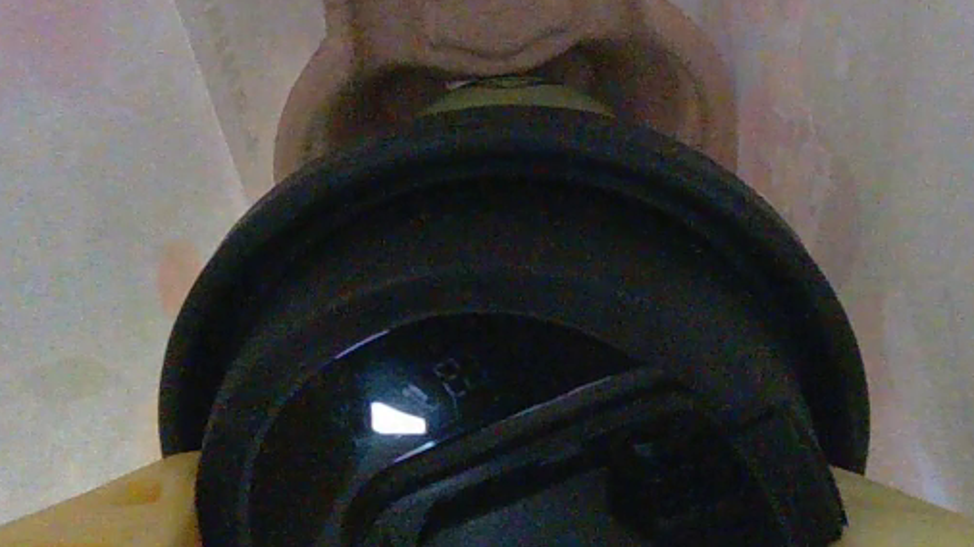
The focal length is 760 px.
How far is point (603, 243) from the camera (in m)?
0.074
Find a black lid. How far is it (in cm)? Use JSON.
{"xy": [516, 384], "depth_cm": 7.2}
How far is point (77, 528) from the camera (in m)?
0.074
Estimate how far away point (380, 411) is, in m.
0.073
